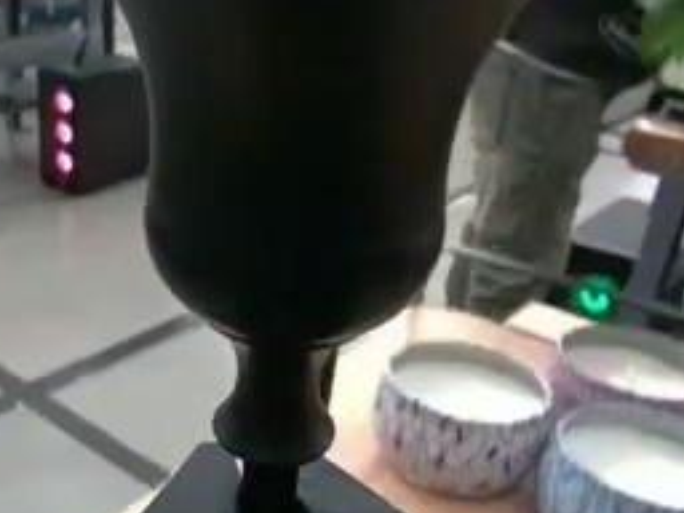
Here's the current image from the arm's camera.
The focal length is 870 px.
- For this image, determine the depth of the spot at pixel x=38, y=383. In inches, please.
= 82.4
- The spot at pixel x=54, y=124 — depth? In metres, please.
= 3.272
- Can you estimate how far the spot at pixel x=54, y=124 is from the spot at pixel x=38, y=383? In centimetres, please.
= 148.4
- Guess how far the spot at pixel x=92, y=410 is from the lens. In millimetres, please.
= 2029
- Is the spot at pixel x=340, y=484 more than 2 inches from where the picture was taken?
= Yes
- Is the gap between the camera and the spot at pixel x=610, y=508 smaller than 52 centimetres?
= Yes
